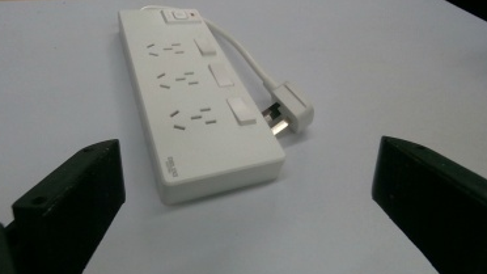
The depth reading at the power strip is 21.1 cm.
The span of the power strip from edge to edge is 8.6 cm.
